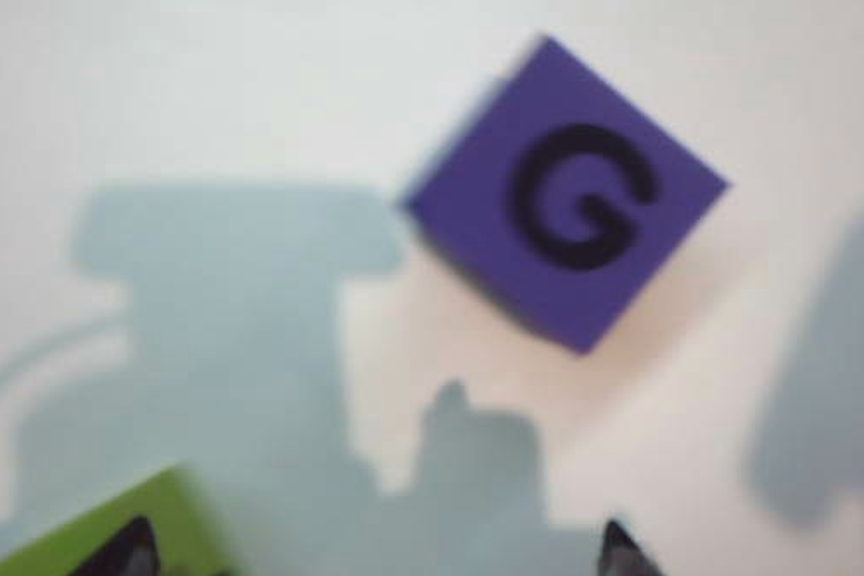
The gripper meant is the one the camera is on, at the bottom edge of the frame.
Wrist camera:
### What is the Euclidean distance from the gripper fingertips to the purple block?
[A] 495 mm [B] 269 mm [C] 146 mm [D] 80 mm
[D] 80 mm

